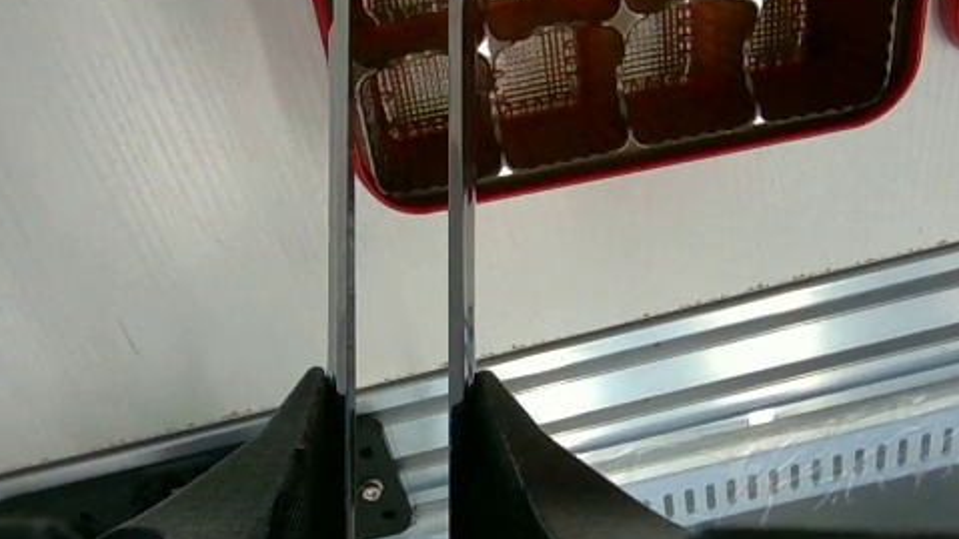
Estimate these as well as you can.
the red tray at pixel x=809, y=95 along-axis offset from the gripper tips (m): 0.144
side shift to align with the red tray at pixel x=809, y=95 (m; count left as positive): -0.141
